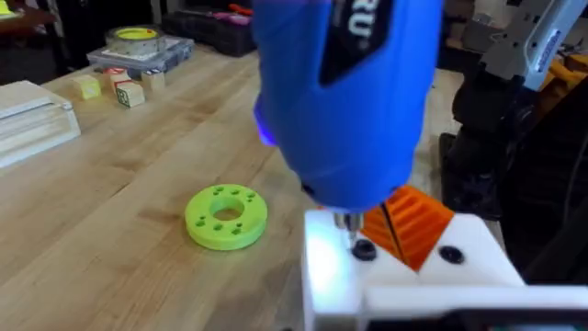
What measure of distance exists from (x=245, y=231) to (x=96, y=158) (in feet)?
0.813

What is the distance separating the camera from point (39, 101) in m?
0.451

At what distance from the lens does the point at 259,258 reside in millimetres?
341

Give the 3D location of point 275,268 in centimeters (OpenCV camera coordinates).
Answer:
(-1.6, 10.0, 33.3)

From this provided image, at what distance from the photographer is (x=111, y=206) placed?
379 mm

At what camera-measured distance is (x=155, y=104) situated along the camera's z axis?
580 millimetres

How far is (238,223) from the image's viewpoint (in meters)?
0.350

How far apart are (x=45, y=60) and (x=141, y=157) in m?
3.028

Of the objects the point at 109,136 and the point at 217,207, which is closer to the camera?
the point at 217,207

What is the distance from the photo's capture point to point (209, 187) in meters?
0.422

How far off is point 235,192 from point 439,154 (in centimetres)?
34.7

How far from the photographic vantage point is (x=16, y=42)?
9.733 feet

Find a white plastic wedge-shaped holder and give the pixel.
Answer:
(403, 267)

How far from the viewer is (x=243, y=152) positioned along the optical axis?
1.611ft

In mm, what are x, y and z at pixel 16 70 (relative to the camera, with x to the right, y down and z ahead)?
(-2068, -741, 2518)

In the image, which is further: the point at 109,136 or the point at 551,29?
the point at 109,136

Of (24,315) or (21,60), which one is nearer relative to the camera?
(24,315)

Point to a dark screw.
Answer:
(364, 248)

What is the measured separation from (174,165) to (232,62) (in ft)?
1.329
